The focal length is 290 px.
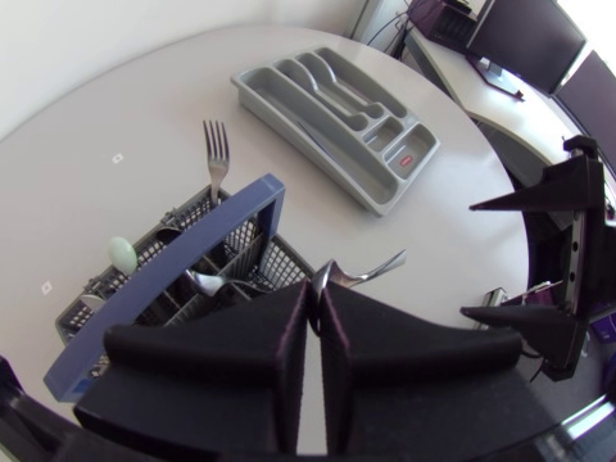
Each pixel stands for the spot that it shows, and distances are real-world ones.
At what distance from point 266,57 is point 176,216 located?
0.523m

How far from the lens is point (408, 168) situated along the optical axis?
0.541 m

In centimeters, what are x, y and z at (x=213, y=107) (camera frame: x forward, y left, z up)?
(48.4, 17.6, 22.7)

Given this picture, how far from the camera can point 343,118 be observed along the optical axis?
53.3 cm

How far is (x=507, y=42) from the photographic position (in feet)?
2.572

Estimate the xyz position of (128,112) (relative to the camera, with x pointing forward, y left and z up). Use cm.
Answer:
(43.1, 33.3, 21.2)

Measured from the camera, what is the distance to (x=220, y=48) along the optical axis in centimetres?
57.8

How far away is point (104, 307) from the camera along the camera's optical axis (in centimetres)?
12.1

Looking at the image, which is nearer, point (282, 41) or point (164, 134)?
point (164, 134)

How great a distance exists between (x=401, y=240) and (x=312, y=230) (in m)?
0.150

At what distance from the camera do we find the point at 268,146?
1.556 ft

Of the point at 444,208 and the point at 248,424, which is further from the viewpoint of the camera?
the point at 444,208

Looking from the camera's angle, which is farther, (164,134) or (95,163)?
(164,134)

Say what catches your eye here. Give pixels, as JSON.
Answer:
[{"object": "organizer", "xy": [338, 109]}]

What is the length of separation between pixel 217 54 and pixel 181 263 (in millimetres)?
611

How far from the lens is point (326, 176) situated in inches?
18.80

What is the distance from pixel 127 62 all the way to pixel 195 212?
51.2cm

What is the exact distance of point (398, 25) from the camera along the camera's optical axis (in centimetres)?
109.7
